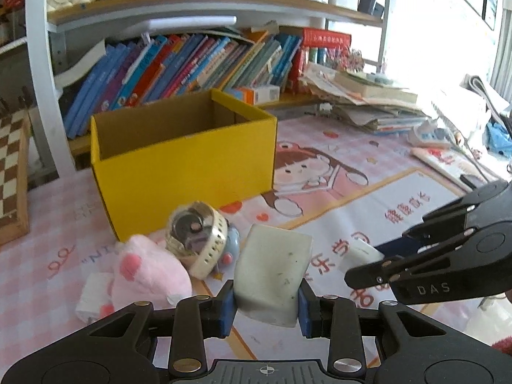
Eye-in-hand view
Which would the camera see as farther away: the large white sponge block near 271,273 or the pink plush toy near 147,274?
The pink plush toy.

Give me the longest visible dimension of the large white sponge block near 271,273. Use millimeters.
54 millimeters.

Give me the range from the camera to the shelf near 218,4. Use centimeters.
51.4 centimeters.

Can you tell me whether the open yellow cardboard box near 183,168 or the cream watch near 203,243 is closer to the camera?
The cream watch.

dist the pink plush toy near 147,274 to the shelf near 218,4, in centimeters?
65.7 centimeters.

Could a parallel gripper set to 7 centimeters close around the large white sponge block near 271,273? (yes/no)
Yes.

